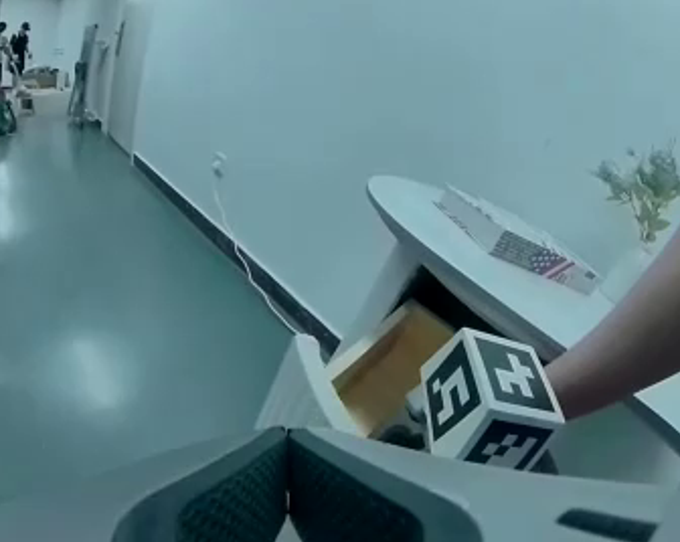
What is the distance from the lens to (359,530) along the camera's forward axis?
6.4 cm

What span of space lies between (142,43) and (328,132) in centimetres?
199.6

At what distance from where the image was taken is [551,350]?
24.0 centimetres

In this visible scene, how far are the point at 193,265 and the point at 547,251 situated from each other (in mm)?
1324

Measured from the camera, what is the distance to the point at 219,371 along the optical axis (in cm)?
91.5

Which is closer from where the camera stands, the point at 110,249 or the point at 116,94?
the point at 110,249

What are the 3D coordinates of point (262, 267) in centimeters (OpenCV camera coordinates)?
(-34.4, -1.5, 132.4)

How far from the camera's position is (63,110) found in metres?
2.738

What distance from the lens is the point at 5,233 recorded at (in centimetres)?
89.4

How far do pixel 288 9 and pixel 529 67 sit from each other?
35.52 inches

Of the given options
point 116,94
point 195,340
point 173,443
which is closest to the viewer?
point 173,443

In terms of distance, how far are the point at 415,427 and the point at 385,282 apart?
26.6 centimetres

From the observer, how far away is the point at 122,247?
1198 millimetres

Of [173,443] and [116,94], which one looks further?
[116,94]

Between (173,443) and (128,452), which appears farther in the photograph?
(173,443)

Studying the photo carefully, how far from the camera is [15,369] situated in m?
0.554

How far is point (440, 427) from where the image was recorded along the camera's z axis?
0.618 feet

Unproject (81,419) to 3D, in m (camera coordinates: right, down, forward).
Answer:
(-0.666, 0.400, 0.573)

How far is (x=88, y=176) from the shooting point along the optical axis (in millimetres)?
1596

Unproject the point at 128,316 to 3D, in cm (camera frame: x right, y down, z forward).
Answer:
(-75.2, 16.3, 92.0)

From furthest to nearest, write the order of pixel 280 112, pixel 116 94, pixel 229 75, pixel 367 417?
pixel 116 94 → pixel 229 75 → pixel 280 112 → pixel 367 417

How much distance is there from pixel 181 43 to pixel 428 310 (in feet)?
6.544

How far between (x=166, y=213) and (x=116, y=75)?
6.042ft
